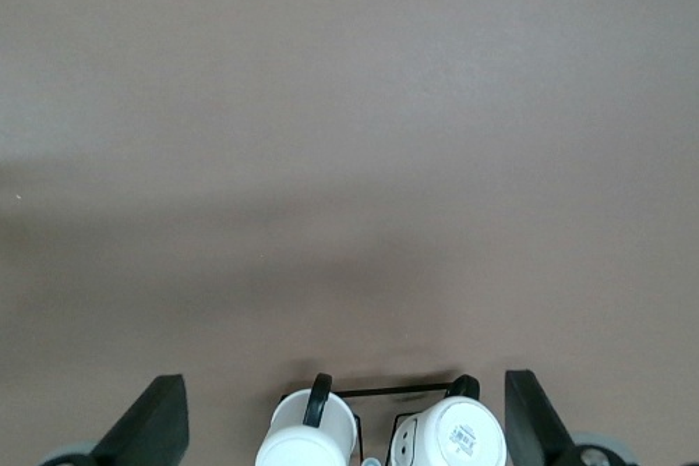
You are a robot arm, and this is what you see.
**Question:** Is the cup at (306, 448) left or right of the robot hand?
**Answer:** Left

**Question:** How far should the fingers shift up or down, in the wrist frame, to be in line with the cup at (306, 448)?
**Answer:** 0.224 meters down

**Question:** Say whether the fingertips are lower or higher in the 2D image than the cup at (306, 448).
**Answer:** Higher

